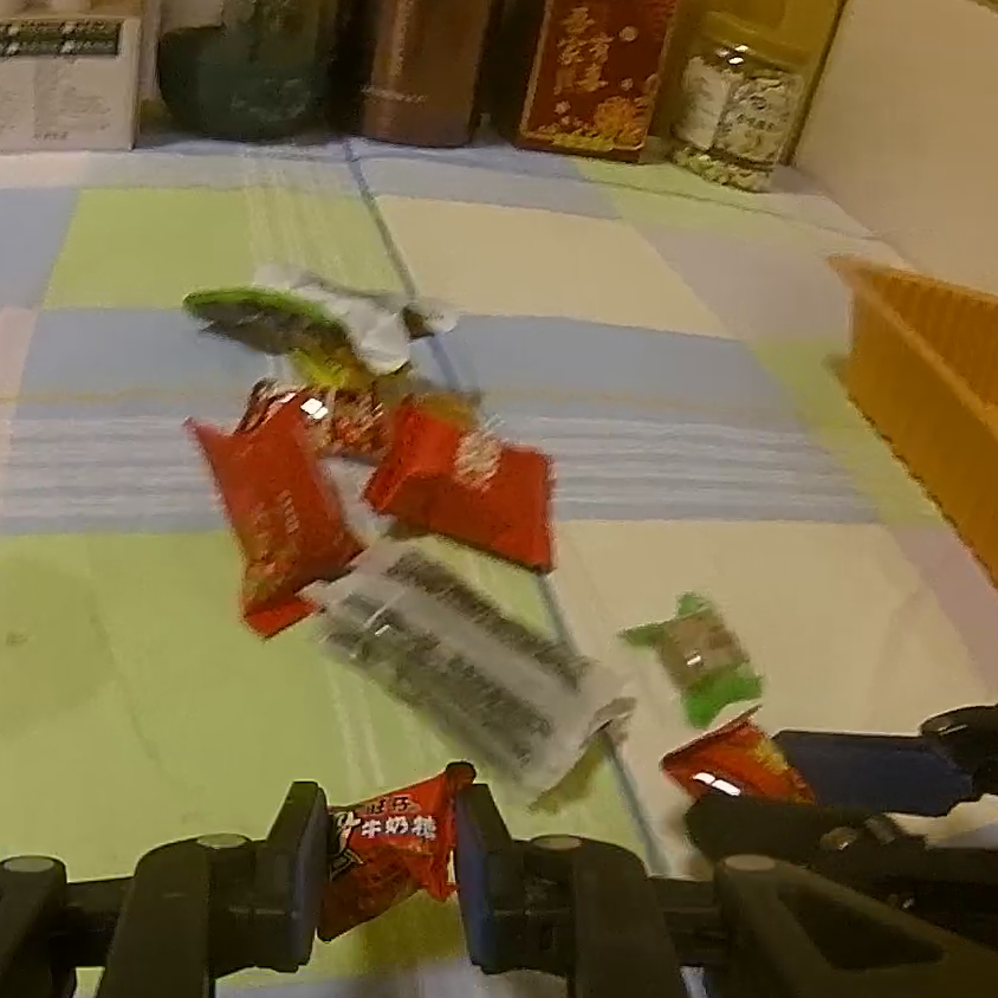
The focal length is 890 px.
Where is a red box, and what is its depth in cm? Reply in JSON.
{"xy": [602, 54], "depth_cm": 54.8}
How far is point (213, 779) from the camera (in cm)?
21.7
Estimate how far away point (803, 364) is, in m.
0.433
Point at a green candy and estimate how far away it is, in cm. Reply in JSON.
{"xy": [702, 658], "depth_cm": 25.6}
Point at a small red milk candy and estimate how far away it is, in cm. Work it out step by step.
Location: (389, 847)
Opposite edges: (377, 796), (412, 897)
Span in the image = sqrt((412 - 377)^2 + (897 - 796)^2) = 107 px
Real span ≈ 1.9 cm
Depth = focal length * real span / span in the image = 890 * 1.9 / 107 = 15.8 cm
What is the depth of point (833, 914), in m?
0.081
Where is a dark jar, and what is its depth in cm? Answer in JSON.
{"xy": [253, 31], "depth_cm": 48.1}
